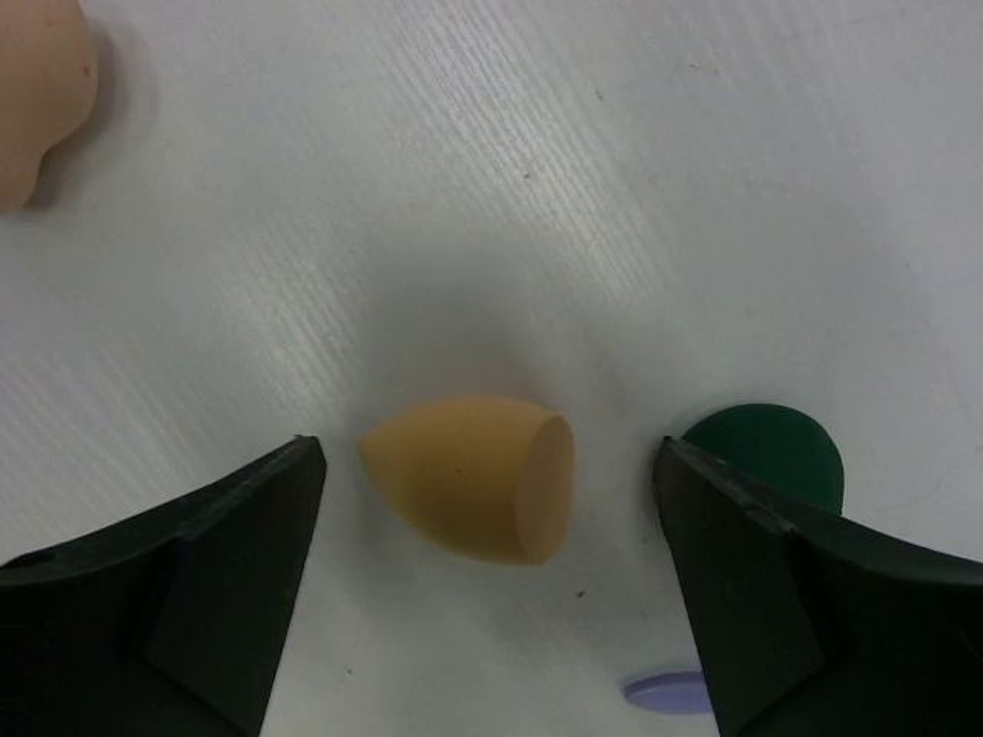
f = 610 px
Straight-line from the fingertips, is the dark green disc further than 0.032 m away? yes
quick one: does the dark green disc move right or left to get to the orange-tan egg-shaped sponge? left
